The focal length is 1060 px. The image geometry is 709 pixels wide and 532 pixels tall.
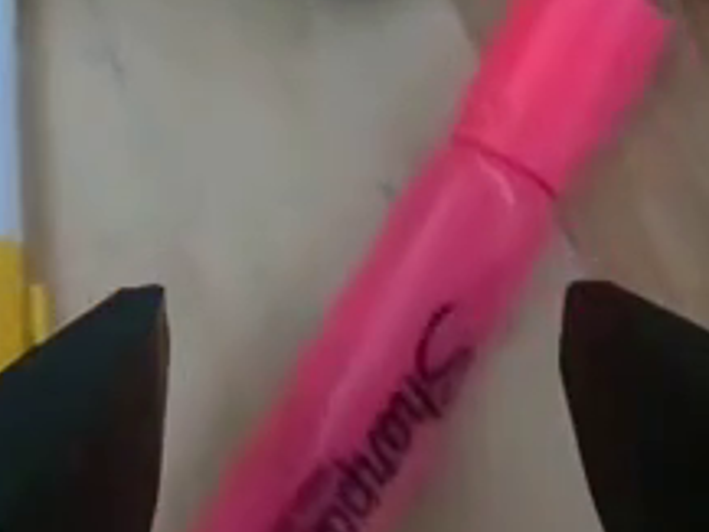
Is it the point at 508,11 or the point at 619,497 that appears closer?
the point at 619,497

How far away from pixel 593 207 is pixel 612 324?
0.035 m

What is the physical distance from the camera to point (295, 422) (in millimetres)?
119

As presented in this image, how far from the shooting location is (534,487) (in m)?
0.126

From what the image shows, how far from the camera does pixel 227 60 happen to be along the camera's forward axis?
136 millimetres

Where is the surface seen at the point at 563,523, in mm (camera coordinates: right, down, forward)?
(23, 29, 126)

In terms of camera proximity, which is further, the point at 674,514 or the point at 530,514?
the point at 530,514

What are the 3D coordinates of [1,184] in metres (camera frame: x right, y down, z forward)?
(-0.044, -0.010, 0.128)

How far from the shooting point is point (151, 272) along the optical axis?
13.3 cm

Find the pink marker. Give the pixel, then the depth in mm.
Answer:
[410,370], 118 mm

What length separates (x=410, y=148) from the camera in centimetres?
13.3

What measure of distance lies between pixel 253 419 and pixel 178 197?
2.9cm

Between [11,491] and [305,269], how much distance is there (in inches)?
2.77

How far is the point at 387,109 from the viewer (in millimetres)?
134

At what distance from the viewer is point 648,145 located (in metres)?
0.131

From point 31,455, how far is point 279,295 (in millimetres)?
64

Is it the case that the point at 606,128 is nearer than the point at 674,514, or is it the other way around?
the point at 674,514

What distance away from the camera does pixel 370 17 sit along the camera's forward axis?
13.6 centimetres
